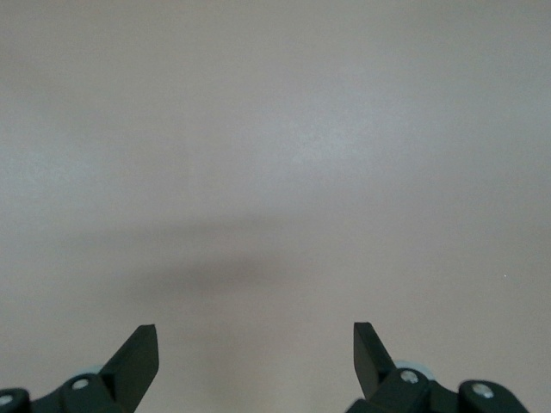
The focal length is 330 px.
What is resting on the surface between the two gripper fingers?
Nothing; that area is empty.
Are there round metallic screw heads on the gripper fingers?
Yes, there are.
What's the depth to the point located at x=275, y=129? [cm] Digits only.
58.1
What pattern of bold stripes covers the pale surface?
None; the surface is plain.
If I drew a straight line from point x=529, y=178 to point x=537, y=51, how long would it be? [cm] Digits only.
21.5
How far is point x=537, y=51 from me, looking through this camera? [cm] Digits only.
56.0
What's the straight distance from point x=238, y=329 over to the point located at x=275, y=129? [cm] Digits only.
37.1
